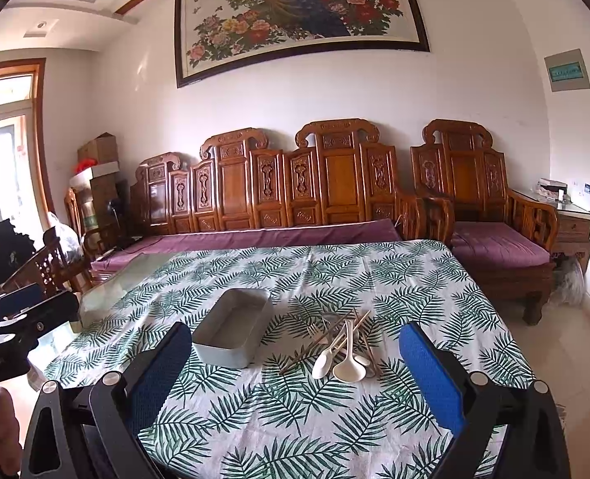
the point at x=372, y=303 depth (inches)	22.6
the point at x=483, y=131 depth (inches)	47.9
the point at x=175, y=239 depth (inches)	65.2
